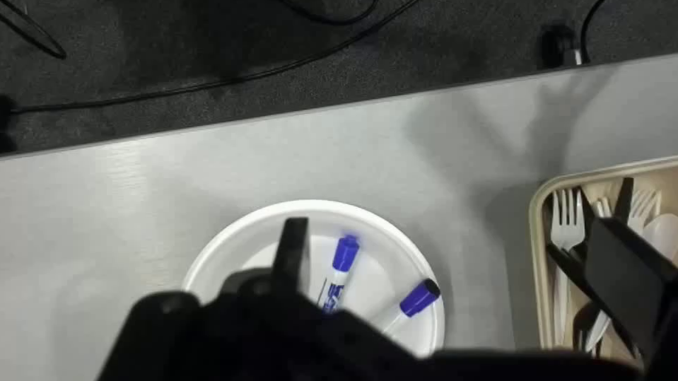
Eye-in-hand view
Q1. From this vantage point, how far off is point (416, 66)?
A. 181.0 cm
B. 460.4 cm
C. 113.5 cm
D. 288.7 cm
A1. C. 113.5 cm

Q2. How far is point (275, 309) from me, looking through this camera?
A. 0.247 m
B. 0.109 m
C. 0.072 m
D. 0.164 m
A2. B. 0.109 m

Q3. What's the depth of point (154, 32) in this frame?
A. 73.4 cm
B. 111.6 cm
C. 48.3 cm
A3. B. 111.6 cm

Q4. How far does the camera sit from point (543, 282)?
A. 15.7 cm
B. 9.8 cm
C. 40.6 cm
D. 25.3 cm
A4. C. 40.6 cm

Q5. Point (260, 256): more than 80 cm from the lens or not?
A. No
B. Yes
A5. A. No

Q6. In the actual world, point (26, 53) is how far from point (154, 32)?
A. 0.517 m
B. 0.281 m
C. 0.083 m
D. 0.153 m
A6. B. 0.281 m

